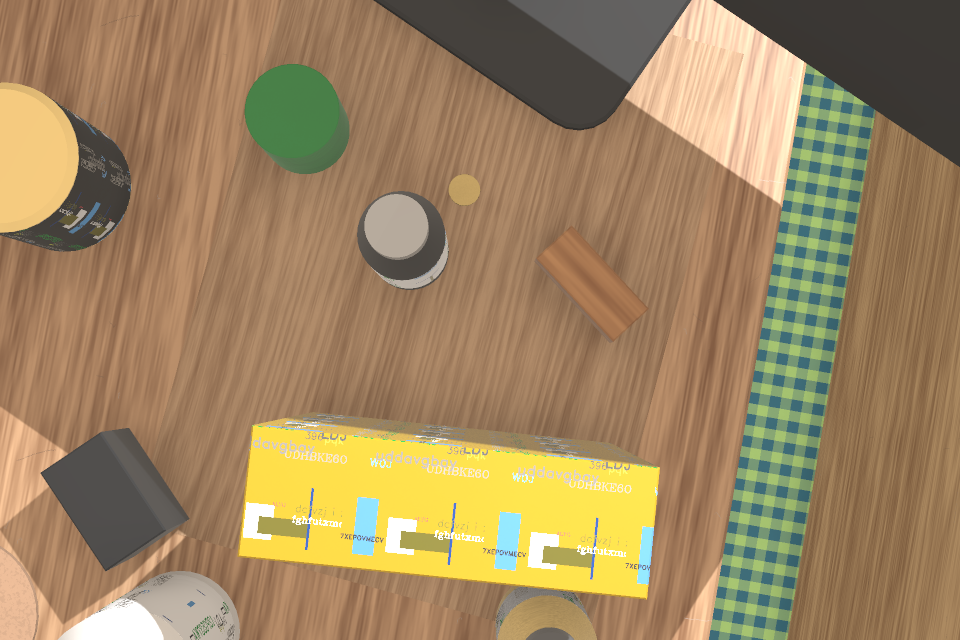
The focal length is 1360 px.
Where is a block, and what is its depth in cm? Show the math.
Pixel: (591, 284)
Opposite edges: (553, 243), (629, 326)
Apparent size = √((629 − 553)² + (326 − 243)²) = 113 px
True size ≈ 6.2 cm
Distance = focal length × true size / apparent size = 1360 × 6.2 / 113 = 74.6 cm
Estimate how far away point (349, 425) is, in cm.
64.5
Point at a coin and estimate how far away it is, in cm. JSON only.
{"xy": [464, 190], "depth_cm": 76.8}
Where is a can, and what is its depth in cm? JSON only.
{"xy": [57, 174], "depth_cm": 66.0}
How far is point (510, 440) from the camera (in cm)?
66.3
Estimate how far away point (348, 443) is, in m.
0.56
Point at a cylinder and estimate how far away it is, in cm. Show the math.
Pixel: (297, 118)
Opposite edges: (271, 69), (321, 170)
Apparent size = √((321 − 271)² + (170 − 69)²) = 113 px
True size ≈ 6.4 cm
Distance = focal length × true size / apparent size = 1360 × 6.4 / 113 = 77.0 cm
